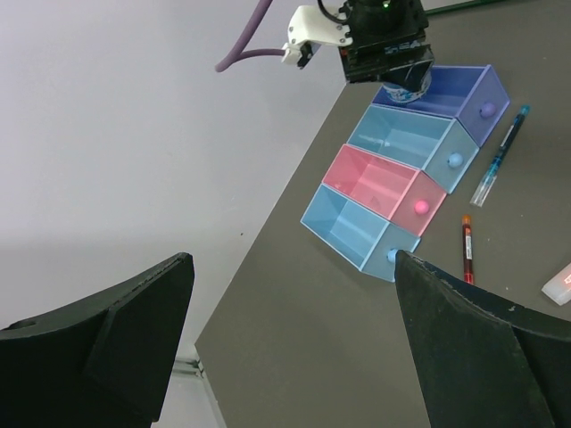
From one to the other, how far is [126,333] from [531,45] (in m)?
0.586

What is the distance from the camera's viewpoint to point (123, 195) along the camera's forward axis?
621 mm

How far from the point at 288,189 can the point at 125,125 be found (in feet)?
1.121

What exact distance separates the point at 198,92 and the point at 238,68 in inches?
3.41

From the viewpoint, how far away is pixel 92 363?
77 mm

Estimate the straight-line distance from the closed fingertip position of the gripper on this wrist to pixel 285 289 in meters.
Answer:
0.516

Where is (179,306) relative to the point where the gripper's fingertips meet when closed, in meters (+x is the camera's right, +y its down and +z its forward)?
(-0.043, 0.016, -0.016)

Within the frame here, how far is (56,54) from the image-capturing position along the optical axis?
503 mm

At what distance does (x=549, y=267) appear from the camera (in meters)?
0.360

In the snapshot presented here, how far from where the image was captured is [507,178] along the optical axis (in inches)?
16.71

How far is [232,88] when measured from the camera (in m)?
0.642

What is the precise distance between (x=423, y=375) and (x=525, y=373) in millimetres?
57

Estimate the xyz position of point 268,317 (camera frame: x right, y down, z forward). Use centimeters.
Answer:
(-4.0, 19.4, 65.4)

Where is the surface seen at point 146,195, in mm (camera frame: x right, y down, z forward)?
(-264, -34, 640)

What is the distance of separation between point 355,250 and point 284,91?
352mm

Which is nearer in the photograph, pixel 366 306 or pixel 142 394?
pixel 142 394

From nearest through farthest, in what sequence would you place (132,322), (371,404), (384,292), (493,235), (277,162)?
1. (132,322)
2. (493,235)
3. (371,404)
4. (384,292)
5. (277,162)

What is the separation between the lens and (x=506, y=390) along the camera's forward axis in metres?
0.070

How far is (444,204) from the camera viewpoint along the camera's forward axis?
0.473m

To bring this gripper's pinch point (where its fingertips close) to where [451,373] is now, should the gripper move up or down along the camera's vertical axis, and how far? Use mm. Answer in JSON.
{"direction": "down", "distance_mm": 25}

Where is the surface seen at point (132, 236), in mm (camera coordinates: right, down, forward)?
(-298, 42, 655)

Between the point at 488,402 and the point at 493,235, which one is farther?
the point at 493,235

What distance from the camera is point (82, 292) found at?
646 millimetres

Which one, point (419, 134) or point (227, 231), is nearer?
point (419, 134)

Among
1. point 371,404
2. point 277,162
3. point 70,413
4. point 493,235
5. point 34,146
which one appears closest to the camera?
point 70,413

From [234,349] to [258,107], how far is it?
1.583 feet

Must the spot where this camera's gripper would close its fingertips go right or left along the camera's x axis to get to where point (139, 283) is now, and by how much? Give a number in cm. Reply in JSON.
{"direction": "left", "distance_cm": 4.7}
